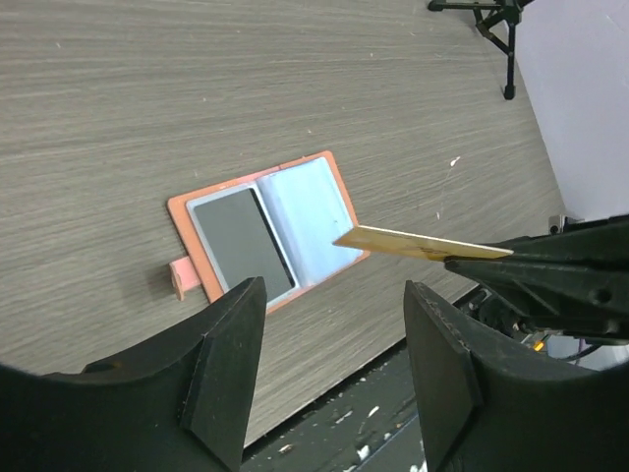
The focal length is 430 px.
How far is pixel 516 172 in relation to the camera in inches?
24.15

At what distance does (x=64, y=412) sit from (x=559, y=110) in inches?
32.55

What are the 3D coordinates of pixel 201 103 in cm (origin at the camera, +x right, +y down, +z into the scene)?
(-8.6, -10.2, 33.1)

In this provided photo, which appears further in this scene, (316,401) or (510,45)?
(510,45)

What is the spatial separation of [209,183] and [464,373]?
0.900 feet

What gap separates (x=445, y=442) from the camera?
0.296 ft

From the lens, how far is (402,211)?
443 mm

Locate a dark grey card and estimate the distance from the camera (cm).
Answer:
(241, 241), 32.3 cm

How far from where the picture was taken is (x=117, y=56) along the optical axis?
0.30m

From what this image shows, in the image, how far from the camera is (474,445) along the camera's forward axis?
0.235ft

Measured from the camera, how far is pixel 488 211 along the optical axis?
545mm

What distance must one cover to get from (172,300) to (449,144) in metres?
0.39

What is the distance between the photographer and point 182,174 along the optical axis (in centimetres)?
31.1

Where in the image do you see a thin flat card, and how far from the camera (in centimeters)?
(416, 243), 23.2 centimeters

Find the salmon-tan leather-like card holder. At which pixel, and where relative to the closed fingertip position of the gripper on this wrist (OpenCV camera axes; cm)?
(313, 211), offset (-0.7, -3.9, 21.3)

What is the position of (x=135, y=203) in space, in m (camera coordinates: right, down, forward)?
(-0.118, -0.022, 0.288)

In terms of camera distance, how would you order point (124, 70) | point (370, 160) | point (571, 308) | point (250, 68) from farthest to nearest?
1. point (370, 160)
2. point (250, 68)
3. point (124, 70)
4. point (571, 308)

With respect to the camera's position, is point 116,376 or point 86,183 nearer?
point 116,376

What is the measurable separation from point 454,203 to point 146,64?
356 mm

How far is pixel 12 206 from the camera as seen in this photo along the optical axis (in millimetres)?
249
